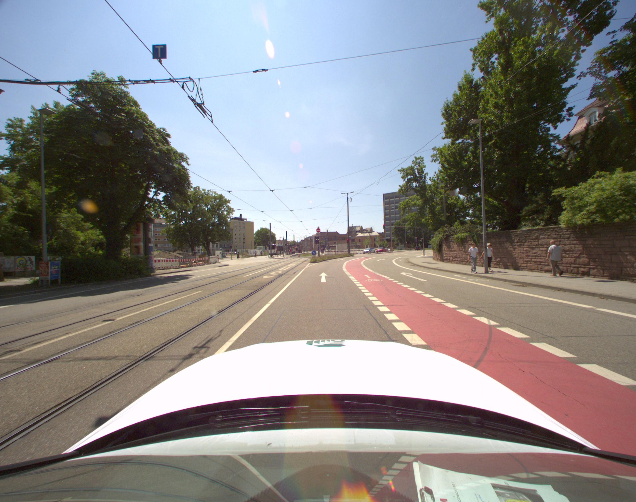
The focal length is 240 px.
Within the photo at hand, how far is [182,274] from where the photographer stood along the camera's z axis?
757 inches

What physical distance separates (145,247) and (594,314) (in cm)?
2397

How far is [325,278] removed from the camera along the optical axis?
13.1 meters

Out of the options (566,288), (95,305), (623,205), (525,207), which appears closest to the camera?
(95,305)

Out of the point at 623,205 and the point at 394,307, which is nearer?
the point at 394,307

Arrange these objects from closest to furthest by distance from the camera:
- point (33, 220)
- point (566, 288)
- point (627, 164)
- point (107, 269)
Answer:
point (566, 288)
point (627, 164)
point (107, 269)
point (33, 220)

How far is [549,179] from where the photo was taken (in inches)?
587

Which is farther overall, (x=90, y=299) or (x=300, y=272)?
(x=300, y=272)

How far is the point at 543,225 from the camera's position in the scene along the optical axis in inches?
514

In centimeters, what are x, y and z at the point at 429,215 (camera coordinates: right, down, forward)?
(1748, -555, 3887)

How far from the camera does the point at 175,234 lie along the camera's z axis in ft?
215

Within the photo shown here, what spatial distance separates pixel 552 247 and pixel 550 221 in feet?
13.0

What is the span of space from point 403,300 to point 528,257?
1100cm

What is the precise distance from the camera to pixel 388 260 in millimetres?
30603

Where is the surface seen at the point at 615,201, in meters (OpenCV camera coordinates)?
(11.56, -1.89, 9.39)

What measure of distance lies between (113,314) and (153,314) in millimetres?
1292

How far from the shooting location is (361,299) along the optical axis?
24.5 feet

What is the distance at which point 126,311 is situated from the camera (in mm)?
6833

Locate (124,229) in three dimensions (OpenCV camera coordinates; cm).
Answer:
(-1377, -138, 1652)

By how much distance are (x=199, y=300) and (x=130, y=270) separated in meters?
12.4

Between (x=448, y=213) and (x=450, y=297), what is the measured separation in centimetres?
3316

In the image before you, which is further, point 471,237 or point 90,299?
point 471,237

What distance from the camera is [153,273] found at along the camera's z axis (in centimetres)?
1811
